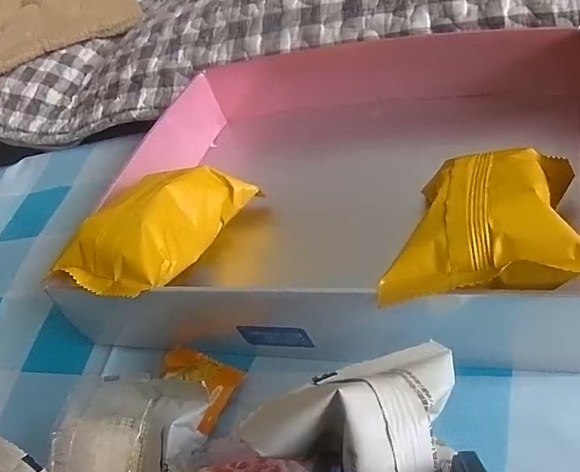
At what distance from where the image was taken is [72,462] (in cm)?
21.2

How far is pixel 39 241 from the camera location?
0.42m

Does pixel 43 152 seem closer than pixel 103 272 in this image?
No

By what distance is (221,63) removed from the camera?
0.44m

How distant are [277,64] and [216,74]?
0.05 meters

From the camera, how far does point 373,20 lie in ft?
1.27

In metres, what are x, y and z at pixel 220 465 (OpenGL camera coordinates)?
(-0.026, -0.079, -0.200)

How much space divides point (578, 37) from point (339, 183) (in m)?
0.16

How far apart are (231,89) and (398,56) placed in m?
0.12

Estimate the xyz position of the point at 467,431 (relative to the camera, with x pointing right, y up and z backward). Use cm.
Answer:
(6.3, -7.0, -20.0)

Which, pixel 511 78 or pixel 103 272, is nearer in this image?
pixel 103 272

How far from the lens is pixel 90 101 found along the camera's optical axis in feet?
1.66

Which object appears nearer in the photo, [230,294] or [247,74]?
[230,294]

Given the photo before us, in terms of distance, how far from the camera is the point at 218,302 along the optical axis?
242 mm

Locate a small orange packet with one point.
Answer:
[205, 381]

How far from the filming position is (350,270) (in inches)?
11.04

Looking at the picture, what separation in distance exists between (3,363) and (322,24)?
1.001 ft

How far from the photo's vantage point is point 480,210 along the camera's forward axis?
0.640ft
